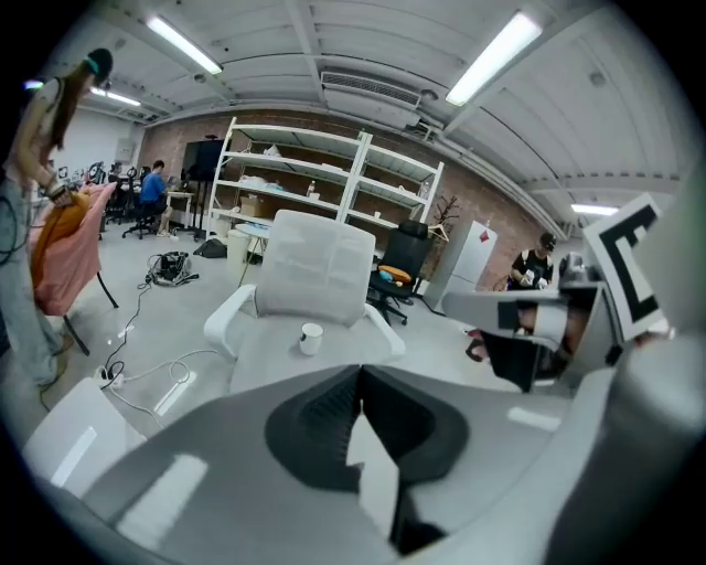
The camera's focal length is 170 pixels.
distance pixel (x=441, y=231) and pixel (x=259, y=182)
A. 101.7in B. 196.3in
A
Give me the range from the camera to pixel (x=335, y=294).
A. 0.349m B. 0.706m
B
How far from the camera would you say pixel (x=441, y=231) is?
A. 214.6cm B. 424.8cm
A
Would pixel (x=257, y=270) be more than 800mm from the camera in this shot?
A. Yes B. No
A
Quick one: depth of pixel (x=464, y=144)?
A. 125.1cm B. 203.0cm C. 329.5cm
B
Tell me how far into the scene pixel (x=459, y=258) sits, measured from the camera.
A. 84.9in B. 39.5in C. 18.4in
A
